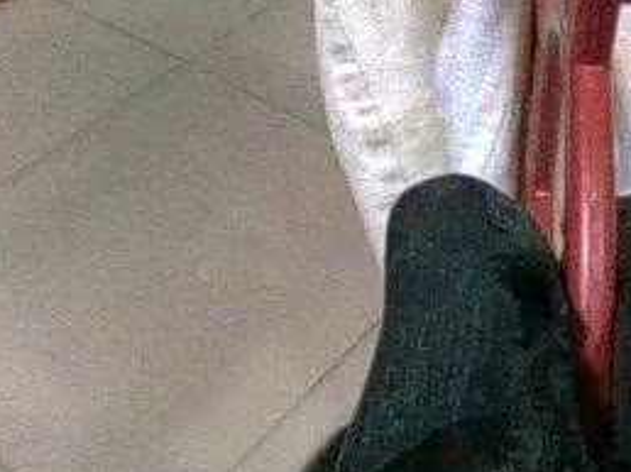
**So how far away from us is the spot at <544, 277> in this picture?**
roughly 7.6 centimetres

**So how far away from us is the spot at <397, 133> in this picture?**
roughly 44.5 centimetres

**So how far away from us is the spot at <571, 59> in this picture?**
roughly 9.6 centimetres

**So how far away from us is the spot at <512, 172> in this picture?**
roughly 13.8 centimetres

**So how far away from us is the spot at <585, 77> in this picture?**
roughly 9.1 centimetres

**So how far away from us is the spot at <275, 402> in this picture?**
roughly 101.7 centimetres

